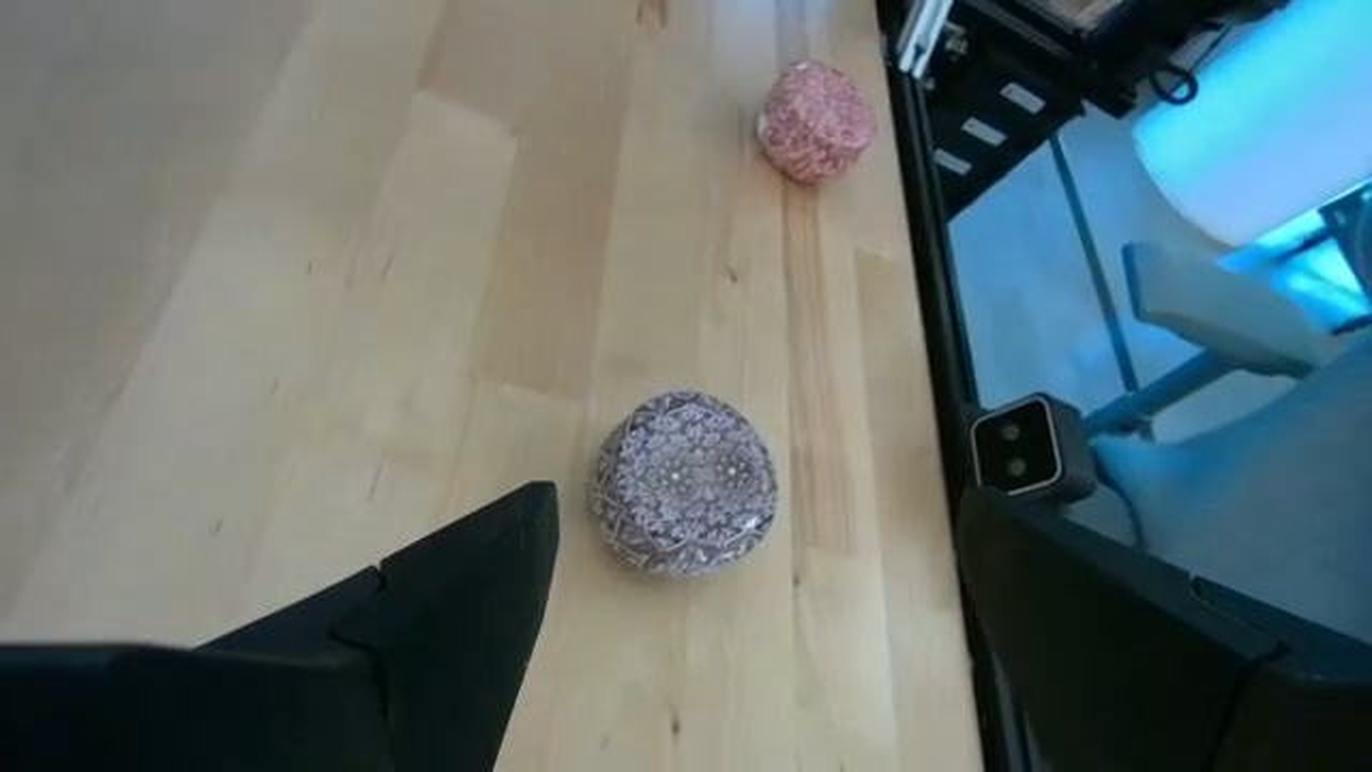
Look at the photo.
- gripper opening for the pink puck @ <817, 121> (centimeters): 6.3
- gripper opening for the purple patterned puck @ <682, 483> (centimeters): 6.5
- the purple patterned puck @ <682, 483> observed depth (centimeters): 23.6
- the pink puck @ <817, 121> distance from viewpoint (centimeters): 36.6
- direct distance the pink puck @ <817, 121>–the purple patterned puck @ <682, 483> (centimeters): 22.8
